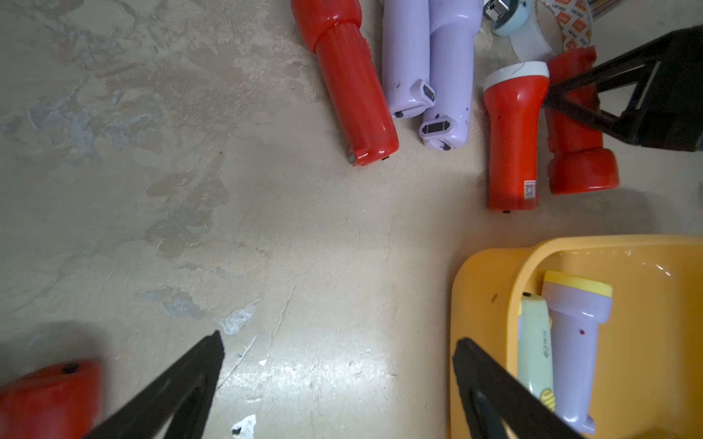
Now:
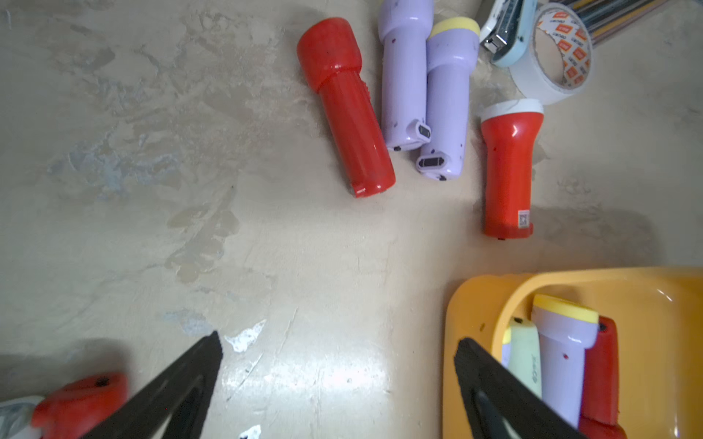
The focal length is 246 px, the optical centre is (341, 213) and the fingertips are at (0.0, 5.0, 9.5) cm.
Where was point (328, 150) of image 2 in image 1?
[325, 116]
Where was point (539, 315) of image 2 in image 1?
[550, 290]
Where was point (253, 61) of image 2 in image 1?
[242, 16]
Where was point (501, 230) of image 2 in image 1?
[507, 201]
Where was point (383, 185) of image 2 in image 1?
[386, 150]
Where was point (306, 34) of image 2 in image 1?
out of view
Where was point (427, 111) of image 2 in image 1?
[431, 73]
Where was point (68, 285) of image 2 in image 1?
[29, 260]
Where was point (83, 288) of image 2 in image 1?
[47, 263]
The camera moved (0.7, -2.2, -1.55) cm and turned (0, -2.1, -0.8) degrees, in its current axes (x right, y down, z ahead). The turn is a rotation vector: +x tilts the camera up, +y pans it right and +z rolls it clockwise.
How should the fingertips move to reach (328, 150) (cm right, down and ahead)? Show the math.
In image 1: (325, 116)
Lens distortion: small
With the camera's turn undone = (325, 116) rotated by (0, 2.1, 0.8) degrees = (335, 116)
Disparity in y = 116 - 150 = -34 px
Pixels from centre = 116 - 213 = -97 px
Depth = (focal length * move down - pixels from centre * move ahead) / disparity = (246 * (-2.2) - (-97) * (-1.55)) / (-34) = (-541.2 - 150.35) / (-34) = -691.55 / (-34) = 20.3 cm
Right of the camera ≈ -1.1 cm
Down from the camera ≈ -4.9 cm
From the fingertips = (right, down, depth) - fingertips = (-1.1, -4.9, 20.3) - (0.0, 5.0, 9.5) = (-1.1, -9.9, 10.8) cm
Is that point where the fingertips would close? no
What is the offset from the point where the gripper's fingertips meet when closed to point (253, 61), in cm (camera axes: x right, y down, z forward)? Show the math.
In image 1: (242, 16)
Lens distortion: small
With the camera's turn undone = (242, 16) rotated by (0, 2.1, 0.8) degrees = (255, 17)
Disparity in y = 17 - 61 = -44 px
Pixels from centre = 17 - 213 = -196 px
Depth = (focal length * move down - pixels from centre * move ahead) / disparity = (246 * (-2.2) - (-196) * (-1.55)) / (-44) = (-541.2 - 303.8) / (-44) = -845 / (-44) = 19.2 cm
Right of the camera ≈ -6.9 cm
Down from the camera ≈ -11.1 cm
From the fingertips = (right, down, depth) - fingertips = (-6.9, -11.1, 19.2) - (0.0, 5.0, 9.5) = (-6.9, -16.1, 9.7) cm
Is that point where the fingertips would close? no
